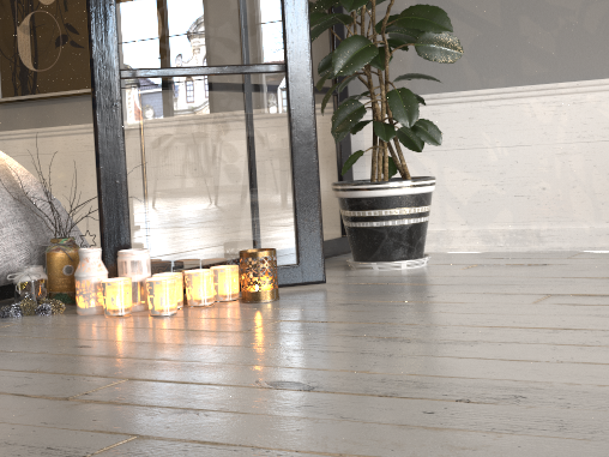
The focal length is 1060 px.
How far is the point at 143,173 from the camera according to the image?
10.1 feet

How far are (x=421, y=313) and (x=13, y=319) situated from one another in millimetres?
1138

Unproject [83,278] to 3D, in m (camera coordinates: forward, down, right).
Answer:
(2.93, 0.13, -0.60)

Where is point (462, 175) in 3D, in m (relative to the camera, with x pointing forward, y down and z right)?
(3.95, -0.20, 0.59)

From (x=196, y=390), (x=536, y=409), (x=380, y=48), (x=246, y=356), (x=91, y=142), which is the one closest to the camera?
(x=536, y=409)

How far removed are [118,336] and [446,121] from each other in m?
1.84

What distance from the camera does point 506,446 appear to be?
140cm

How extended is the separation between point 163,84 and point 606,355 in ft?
5.31

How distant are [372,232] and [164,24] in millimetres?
974

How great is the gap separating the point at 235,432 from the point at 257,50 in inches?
68.3

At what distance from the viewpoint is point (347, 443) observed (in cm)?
148

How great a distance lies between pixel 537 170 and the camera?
12.4 ft

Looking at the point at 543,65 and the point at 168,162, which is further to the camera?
the point at 543,65

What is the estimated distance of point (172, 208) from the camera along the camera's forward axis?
3.09m

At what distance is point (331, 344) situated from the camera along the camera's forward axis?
2.24 metres

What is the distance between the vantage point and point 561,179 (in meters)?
3.74

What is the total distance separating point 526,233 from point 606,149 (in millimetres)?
420

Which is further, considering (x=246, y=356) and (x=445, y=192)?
(x=445, y=192)

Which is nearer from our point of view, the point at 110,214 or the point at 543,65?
the point at 110,214

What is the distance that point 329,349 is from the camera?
2.19m

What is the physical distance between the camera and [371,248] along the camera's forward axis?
352 centimetres

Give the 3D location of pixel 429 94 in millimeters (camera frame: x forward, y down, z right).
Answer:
(3986, -510, 476)

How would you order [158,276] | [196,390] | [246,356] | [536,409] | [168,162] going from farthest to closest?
[168,162] → [158,276] → [246,356] → [196,390] → [536,409]
